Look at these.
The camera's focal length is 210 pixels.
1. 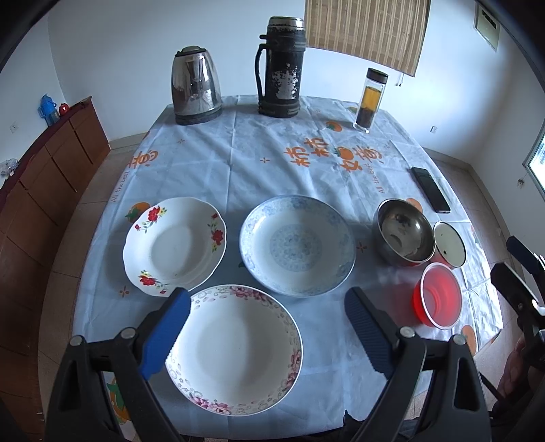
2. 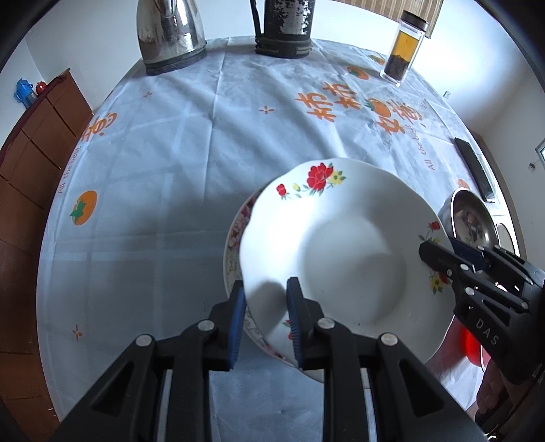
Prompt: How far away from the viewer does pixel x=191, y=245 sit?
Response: 19.2 cm.

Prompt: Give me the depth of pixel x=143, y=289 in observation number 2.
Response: 17.4 cm.

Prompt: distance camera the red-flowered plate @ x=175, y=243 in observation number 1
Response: 32.5 cm.

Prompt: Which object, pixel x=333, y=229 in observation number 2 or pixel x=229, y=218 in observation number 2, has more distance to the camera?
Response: Pixel x=229, y=218 in observation number 2.

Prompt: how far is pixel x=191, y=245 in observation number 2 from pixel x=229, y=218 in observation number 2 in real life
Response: 4.7 cm.

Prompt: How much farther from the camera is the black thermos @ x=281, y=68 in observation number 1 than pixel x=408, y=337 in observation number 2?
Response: 32.5 cm.

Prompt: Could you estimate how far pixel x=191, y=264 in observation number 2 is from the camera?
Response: 18.6 cm.

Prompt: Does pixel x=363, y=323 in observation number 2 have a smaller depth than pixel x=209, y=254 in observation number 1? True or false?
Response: True.

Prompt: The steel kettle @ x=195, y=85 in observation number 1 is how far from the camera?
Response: 46.6 cm.

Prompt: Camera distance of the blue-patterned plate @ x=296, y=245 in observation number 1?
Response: 33.0 cm.

